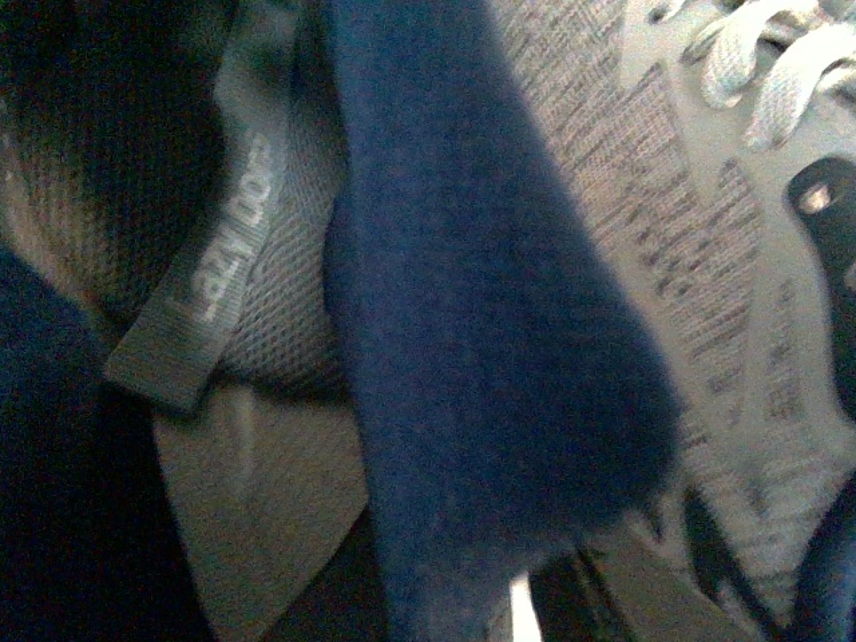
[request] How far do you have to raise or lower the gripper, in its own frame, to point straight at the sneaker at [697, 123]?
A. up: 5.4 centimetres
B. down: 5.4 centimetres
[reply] A.
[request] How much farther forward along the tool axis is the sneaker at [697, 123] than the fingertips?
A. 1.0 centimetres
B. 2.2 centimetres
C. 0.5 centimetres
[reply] B.
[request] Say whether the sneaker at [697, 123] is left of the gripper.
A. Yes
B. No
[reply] B.
